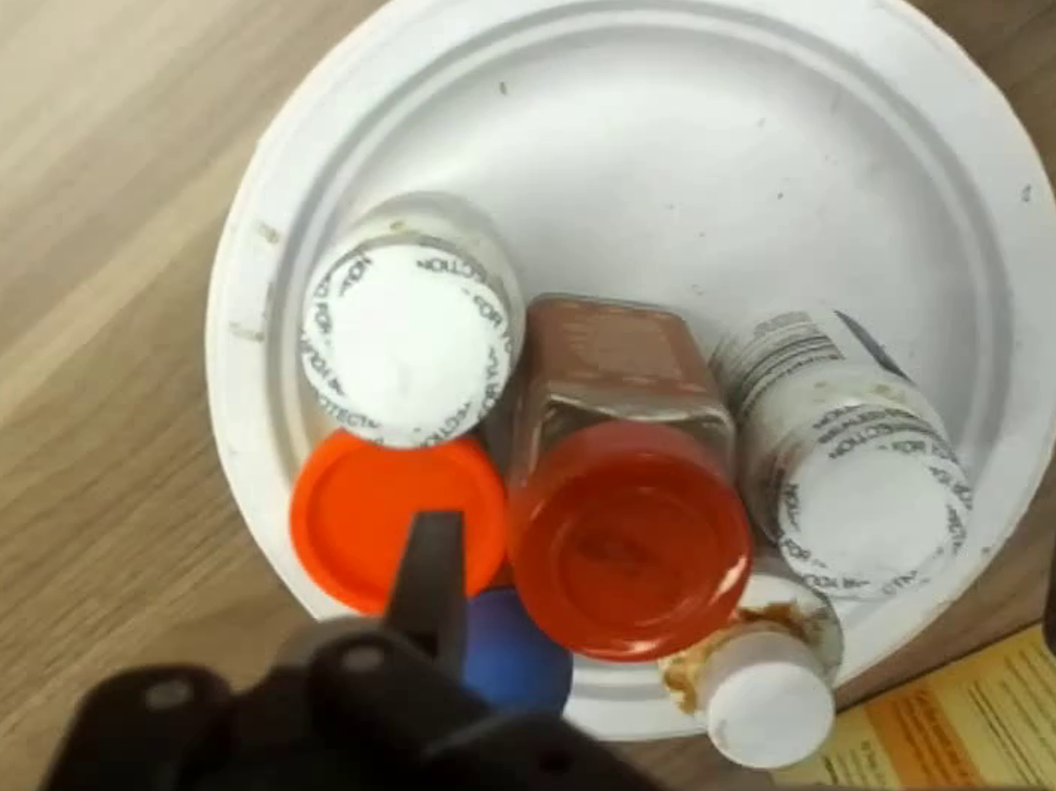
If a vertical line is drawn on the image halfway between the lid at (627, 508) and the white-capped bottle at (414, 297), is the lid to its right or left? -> right
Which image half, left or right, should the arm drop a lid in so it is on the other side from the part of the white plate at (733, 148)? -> left
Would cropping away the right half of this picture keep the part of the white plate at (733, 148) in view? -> no
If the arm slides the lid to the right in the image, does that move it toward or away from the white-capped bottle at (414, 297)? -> away from
